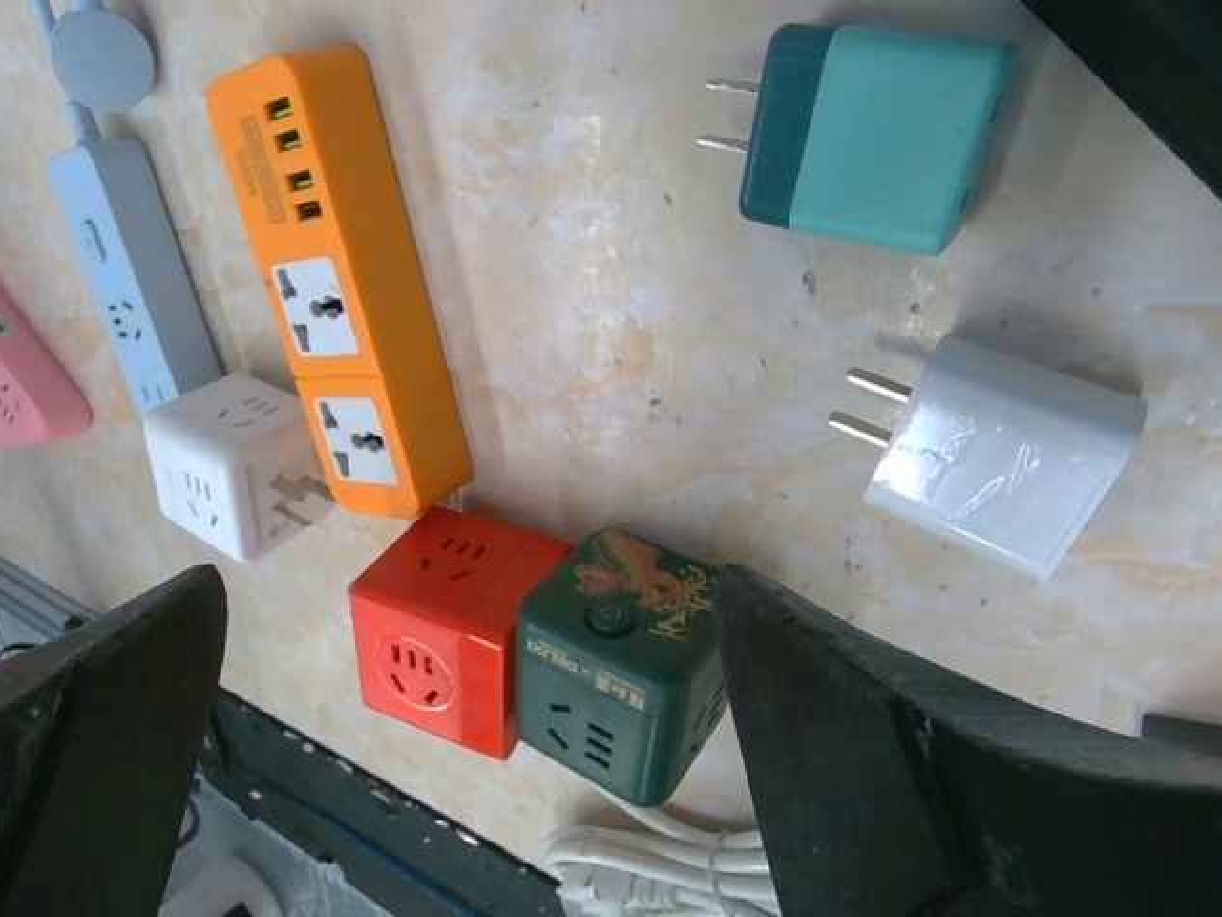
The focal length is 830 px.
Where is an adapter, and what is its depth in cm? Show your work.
Location: (1007, 447)
Opposite edges: (940, 536), (1013, 357)
Size in the image = sqrt((1013 - 940)**2 + (536 - 357)**2) = 193 px
True size ~ 4.2 cm
Depth = focal length * true size / size in the image = 830 * 4.2 / 193 = 18.1 cm
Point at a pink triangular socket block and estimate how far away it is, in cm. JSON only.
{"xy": [0, 392], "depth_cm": 48.3}
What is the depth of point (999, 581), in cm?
21.3
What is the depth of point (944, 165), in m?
0.160
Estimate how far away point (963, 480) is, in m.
0.182
